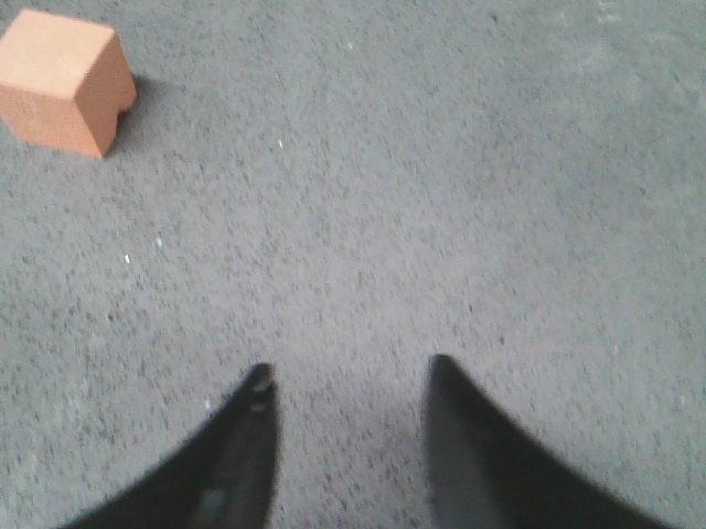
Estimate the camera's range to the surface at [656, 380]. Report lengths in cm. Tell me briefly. Roughly 34.0 cm.
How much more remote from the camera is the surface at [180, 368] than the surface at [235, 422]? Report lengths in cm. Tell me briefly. That's about 22.1 cm.
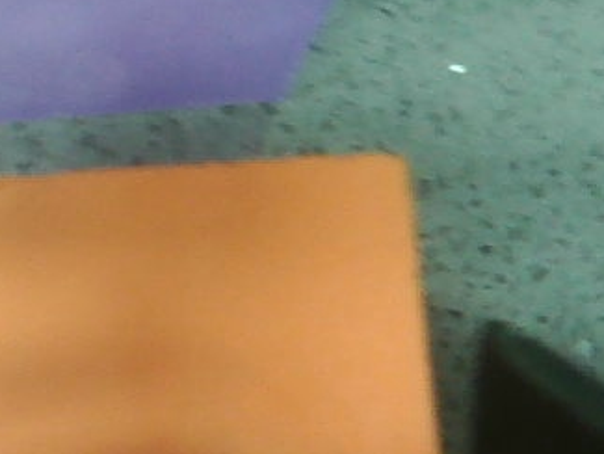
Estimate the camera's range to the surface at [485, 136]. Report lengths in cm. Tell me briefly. Roughly 17.2 cm.
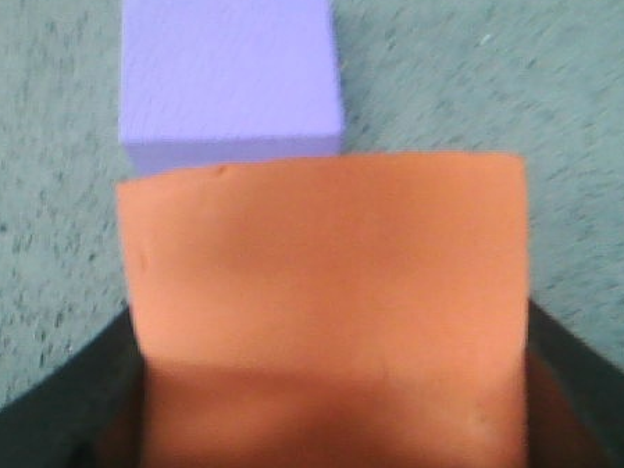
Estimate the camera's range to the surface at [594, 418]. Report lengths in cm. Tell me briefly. Roughly 7.8 cm.
